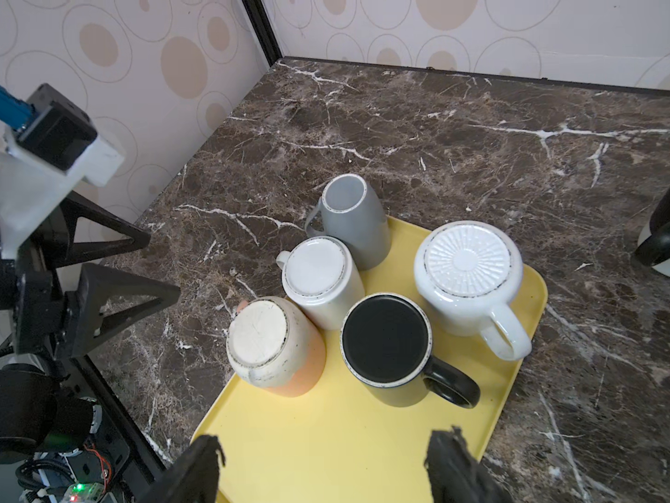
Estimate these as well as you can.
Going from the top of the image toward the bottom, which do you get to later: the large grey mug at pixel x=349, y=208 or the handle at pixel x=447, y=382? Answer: the handle
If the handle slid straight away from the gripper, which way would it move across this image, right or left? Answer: right
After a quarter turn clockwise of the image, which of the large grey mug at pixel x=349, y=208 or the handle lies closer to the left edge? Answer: the handle
